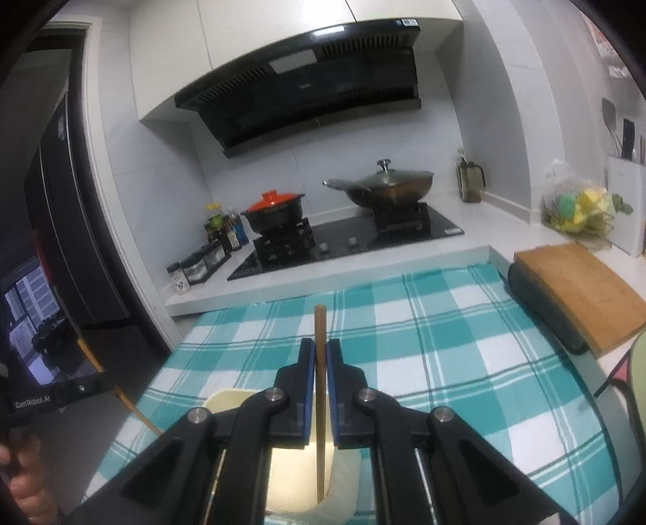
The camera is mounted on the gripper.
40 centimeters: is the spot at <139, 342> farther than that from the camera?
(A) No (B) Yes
B
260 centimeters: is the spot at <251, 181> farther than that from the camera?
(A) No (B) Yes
A
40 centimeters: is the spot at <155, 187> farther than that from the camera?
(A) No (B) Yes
B
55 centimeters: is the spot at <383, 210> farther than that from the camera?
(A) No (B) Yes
B
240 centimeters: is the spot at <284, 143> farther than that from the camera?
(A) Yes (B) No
B
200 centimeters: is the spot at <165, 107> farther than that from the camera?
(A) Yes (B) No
B
